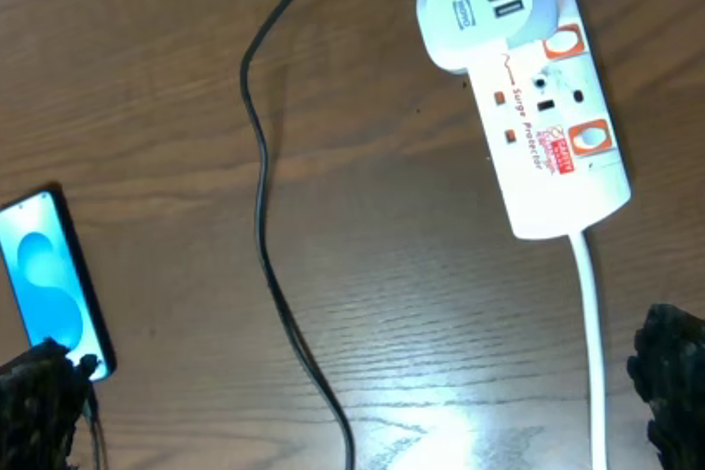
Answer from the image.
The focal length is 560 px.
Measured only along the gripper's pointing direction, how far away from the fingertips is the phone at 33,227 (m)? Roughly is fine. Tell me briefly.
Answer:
Looking down the gripper's axis, the fingertips are behind the phone at 33,227 by 0.32 metres.
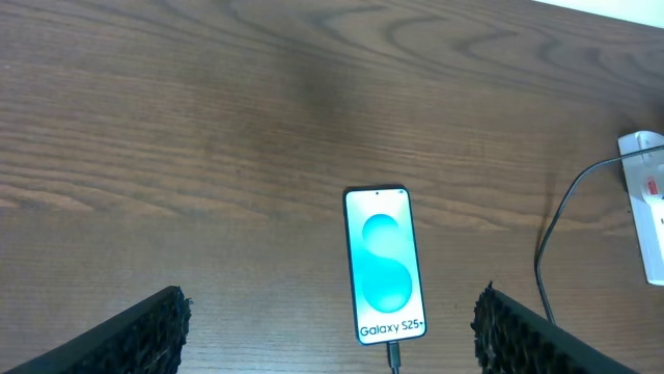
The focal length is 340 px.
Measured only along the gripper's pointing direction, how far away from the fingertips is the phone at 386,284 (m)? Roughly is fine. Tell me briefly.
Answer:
Looking down the gripper's axis, the fingertips are behind the phone at 386,284 by 0.20 metres.
